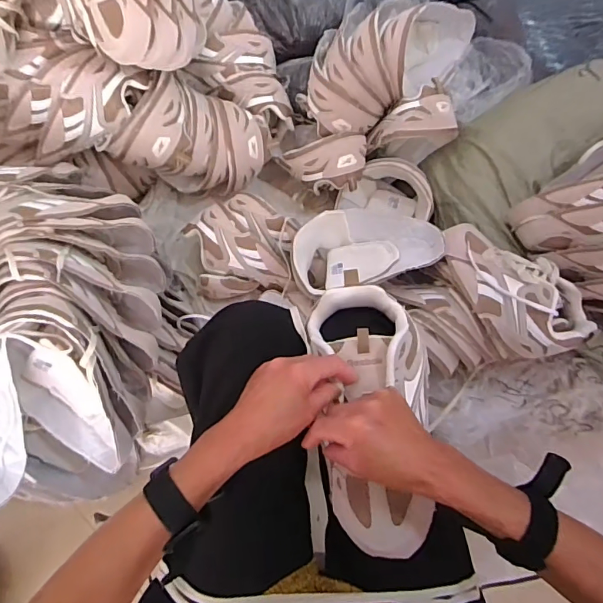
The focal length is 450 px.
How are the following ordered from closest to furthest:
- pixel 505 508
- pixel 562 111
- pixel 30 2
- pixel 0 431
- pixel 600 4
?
pixel 505 508
pixel 0 431
pixel 30 2
pixel 562 111
pixel 600 4

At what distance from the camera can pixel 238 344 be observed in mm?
476

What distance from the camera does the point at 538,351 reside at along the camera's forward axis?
0.633 m

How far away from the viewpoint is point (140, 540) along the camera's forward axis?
0.317 meters

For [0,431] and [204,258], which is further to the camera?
[204,258]

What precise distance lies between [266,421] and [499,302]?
1.366 ft

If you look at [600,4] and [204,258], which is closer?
[204,258]

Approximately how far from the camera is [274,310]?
0.479 m

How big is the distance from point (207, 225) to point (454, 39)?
60.7 cm

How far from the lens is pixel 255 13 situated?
0.935m

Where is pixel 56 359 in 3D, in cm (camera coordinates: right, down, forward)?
(-33.0, 7.9, 61.3)

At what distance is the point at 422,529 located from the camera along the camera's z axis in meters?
0.427

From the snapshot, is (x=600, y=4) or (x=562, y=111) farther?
(x=600, y=4)

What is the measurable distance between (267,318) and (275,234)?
13.73 inches

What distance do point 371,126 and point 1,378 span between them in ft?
2.399

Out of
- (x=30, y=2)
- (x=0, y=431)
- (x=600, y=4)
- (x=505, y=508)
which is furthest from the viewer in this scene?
(x=600, y=4)

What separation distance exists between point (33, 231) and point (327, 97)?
1.709ft

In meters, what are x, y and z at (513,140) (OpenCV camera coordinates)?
(0.387, -0.295, 0.831)

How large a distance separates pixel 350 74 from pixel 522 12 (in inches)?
18.32

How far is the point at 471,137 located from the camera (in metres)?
0.867

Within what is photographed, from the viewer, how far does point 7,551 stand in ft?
2.556

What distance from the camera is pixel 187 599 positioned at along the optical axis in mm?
424

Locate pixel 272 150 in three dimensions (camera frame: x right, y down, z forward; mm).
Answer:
(-57, -298, 894)
